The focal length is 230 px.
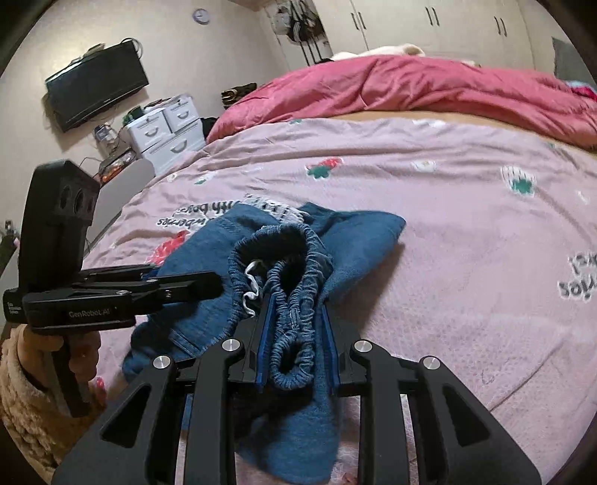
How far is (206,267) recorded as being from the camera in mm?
156

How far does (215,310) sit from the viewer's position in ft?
0.439

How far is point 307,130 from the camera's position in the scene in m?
0.459

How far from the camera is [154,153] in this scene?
3.794ft

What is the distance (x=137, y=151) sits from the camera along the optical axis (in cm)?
107.3

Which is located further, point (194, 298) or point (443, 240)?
point (443, 240)

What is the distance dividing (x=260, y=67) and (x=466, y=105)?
281.5 centimetres

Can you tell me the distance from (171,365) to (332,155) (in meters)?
0.378

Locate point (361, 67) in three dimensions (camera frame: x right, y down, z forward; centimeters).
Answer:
(20.8, -57.2, 55.0)

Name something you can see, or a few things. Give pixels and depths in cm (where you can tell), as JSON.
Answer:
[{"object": "elastic waistband", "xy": [295, 261], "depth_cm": 13.3}, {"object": "wall TV", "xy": [96, 82]}]

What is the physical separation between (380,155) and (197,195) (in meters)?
0.335

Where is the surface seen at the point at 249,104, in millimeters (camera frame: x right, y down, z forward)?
(-185, -554, 766)

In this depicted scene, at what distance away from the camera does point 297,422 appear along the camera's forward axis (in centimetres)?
8.5

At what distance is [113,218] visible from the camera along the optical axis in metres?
0.949

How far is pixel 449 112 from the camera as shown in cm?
45.4

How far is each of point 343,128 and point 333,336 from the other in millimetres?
460

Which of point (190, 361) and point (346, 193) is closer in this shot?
point (190, 361)

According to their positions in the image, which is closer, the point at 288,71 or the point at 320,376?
the point at 320,376
